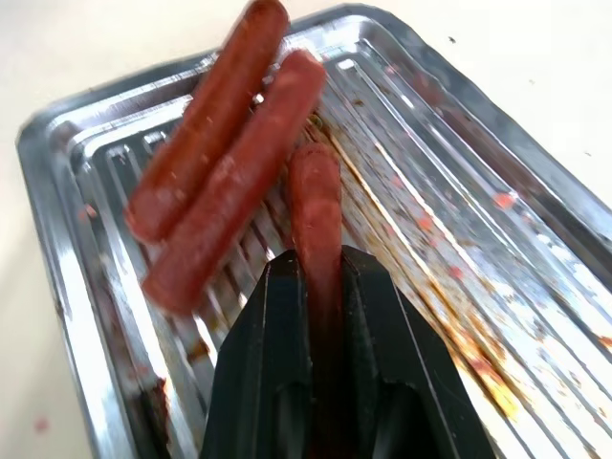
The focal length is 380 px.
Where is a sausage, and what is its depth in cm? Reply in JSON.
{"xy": [175, 176], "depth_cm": 10.0}
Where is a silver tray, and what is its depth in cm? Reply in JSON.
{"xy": [490, 236], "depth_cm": 11.0}
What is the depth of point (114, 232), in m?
0.117
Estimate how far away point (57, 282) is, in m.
0.098
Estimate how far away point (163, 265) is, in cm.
9.4
